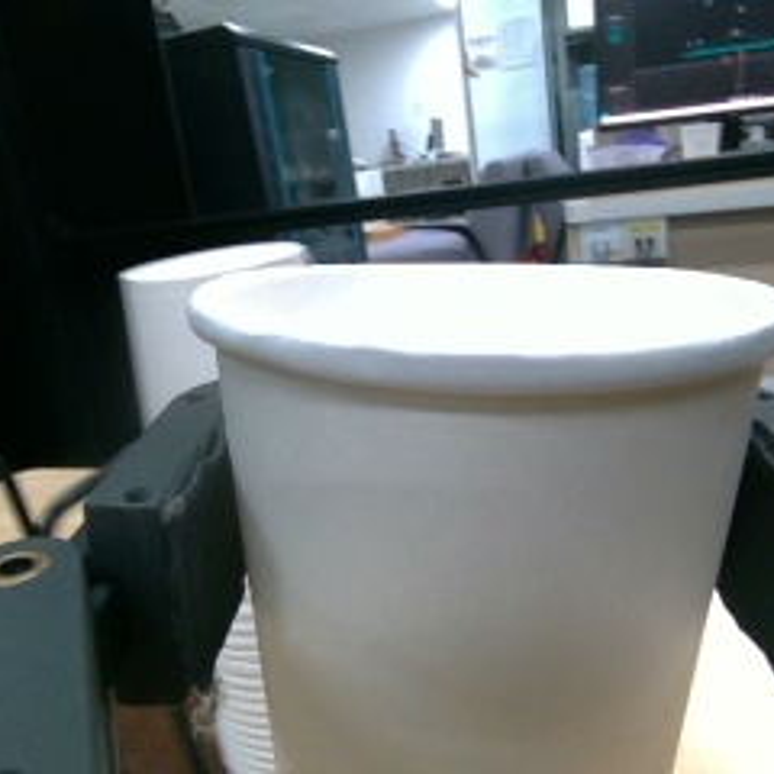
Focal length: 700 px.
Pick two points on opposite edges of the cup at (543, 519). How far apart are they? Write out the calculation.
Real size ≈ 5.1 cm
Edge pixels: (243, 519), (727, 519)
Size in the image = 727 - 243 = 484 px
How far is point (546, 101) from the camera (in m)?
4.477
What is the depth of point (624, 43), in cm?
162.9
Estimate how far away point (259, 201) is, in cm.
141.2
